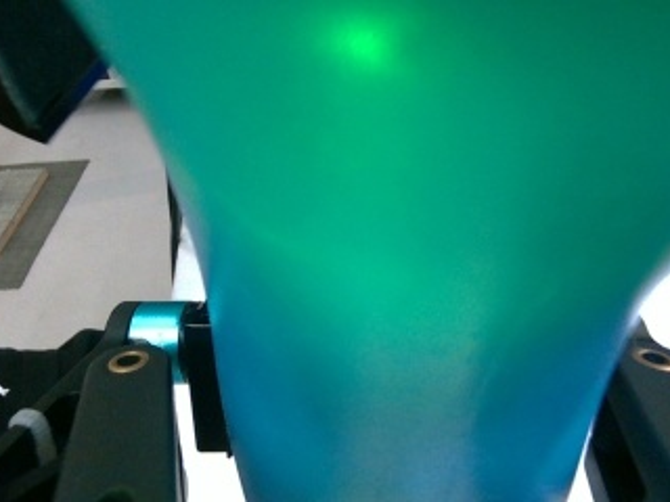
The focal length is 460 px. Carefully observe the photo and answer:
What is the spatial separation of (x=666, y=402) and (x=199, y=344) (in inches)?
2.94

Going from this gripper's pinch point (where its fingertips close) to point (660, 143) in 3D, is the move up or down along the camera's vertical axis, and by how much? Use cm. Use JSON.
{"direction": "up", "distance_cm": 1.6}

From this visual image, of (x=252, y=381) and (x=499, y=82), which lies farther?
(x=252, y=381)

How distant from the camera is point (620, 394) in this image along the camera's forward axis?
7.0 cm

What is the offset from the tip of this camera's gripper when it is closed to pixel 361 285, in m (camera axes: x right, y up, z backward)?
(-0.001, 0.003, 0.062)

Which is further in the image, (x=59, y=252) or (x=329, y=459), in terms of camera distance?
(x=59, y=252)

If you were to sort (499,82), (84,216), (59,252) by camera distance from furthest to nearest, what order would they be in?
(84,216) > (59,252) > (499,82)

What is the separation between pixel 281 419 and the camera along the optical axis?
0.214ft

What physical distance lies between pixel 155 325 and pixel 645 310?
0.286 meters

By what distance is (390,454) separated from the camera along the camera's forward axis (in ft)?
0.208

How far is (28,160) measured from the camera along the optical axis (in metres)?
1.617

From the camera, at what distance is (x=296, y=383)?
6.0 cm

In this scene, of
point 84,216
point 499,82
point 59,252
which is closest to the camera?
point 499,82

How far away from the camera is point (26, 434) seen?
6.3 centimetres

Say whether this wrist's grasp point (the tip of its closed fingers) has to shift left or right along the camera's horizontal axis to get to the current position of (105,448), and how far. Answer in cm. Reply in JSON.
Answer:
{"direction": "left", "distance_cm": 3.2}

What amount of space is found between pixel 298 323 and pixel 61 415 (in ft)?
0.148

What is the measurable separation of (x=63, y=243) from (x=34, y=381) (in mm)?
1124

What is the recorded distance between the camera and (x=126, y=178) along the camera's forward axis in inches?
59.84

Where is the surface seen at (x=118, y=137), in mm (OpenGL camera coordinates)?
(-854, 450, -1746)

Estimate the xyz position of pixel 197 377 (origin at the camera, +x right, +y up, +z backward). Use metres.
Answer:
(-0.026, -0.024, -0.086)

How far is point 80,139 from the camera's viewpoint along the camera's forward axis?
1730 millimetres

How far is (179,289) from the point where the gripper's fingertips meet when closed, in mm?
202

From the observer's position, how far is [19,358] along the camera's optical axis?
0.339m

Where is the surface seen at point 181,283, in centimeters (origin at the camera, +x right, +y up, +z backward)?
(-10.0, -2.1, -29.0)

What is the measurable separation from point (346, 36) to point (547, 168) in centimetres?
2.3
